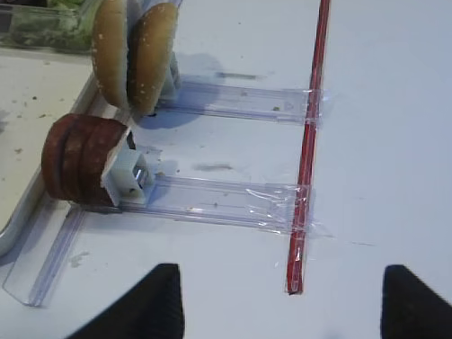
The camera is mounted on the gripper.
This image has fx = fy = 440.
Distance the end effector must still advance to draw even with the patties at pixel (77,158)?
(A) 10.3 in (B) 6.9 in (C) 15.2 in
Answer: (B)
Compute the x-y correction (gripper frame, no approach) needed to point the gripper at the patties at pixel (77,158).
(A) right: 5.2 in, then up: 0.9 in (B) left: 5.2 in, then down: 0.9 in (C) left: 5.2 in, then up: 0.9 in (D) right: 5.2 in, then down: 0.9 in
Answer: (B)
